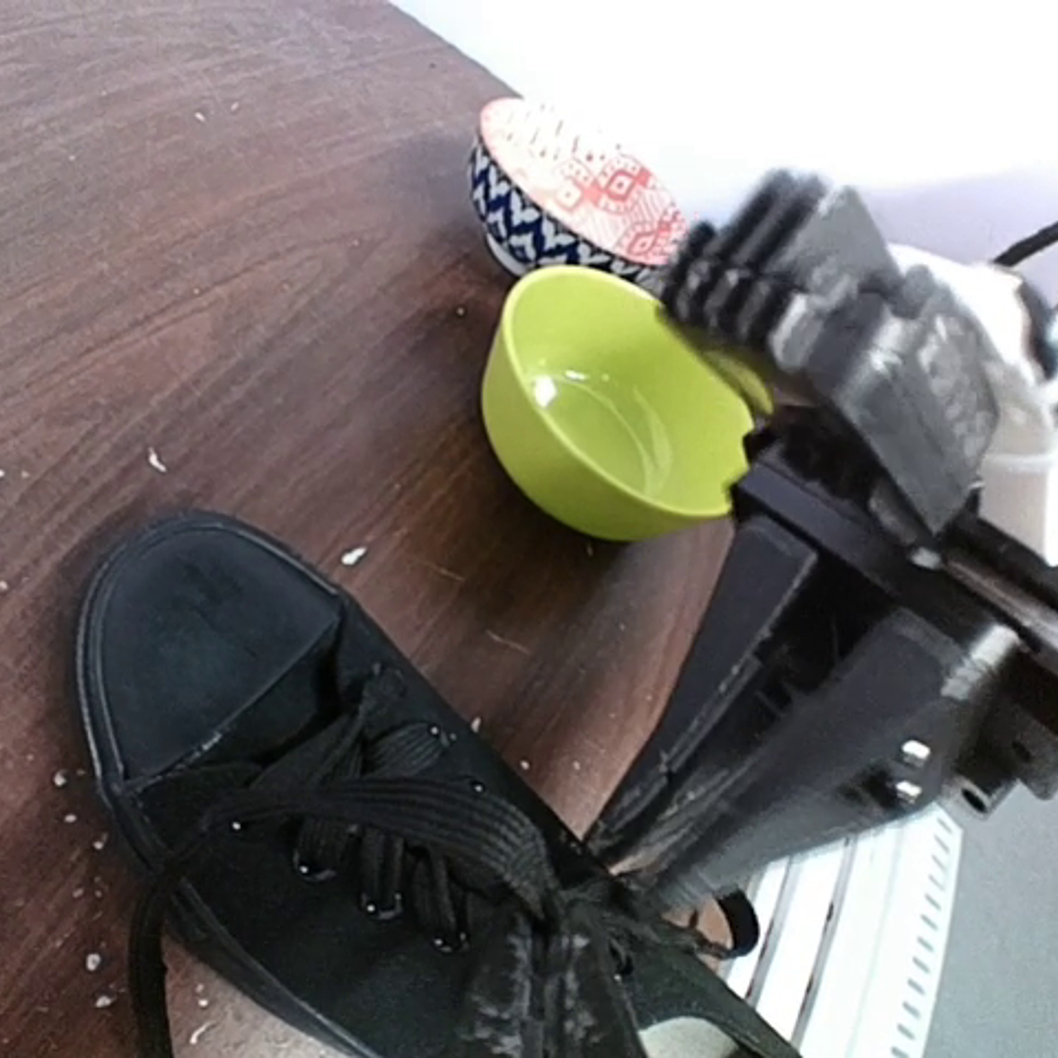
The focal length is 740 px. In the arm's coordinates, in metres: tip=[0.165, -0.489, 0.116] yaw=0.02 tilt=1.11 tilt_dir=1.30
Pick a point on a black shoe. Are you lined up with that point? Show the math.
Black shoe: pixel (333, 843)
Going straight down, the gripper lands at: (388, 952)
Error right in the picture ≈ -0.015 m
Error up in the picture ≈ 0.021 m
Picture right, in the arm's axes = (cos(yaw), sin(yaw)) = (cos(0.02), sin(0.02)) = (1.000, 0.020)
Picture up, in the arm's axes = (-sin(yaw), cos(yaw)) = (-0.020, 1.000)
Move = error right * picture right + error up * picture up = -0.015 * (1.000, 0.020) + 0.021 * (-0.020, 1.000) = (-0.015, 0.021) m
Target = tip + move = (0.165, -0.489) + (-0.015, 0.021) = (0.150, -0.468) m
Distance to move = sqrt((-0.015)^2 + 0.021^2) = 0.026 m
Lined up (within 0.02 m)? 0.026 >= 0.02, so no
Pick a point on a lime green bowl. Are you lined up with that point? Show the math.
Lime green bowl: pixel (609, 419)
Going straight down, the gripper lands at: (388, 952)
Error right in the picture ≈ 0.079 m
Error up in the picture ≈ 0.209 m
Picture right, in the arm's axes = (cos(yaw), sin(yaw)) = (cos(0.02), sin(0.02)) = (1.000, 0.020)
Picture up, in the arm's axes = (-sin(yaw), cos(yaw)) = (-0.020, 1.000)
Move = error right * picture right + error up * picture up = 0.079 * (1.000, 0.020) + 0.209 * (-0.020, 1.000) = (0.075, 0.211) m
Target = tip + move = (0.165, -0.489) + (0.075, 0.211) = (0.240, -0.278) m
Distance to move = sqrt(0.075^2 + 0.211^2) = 0.224 m
Lined up (within 0.02 m)? 0.224 >= 0.02, so no
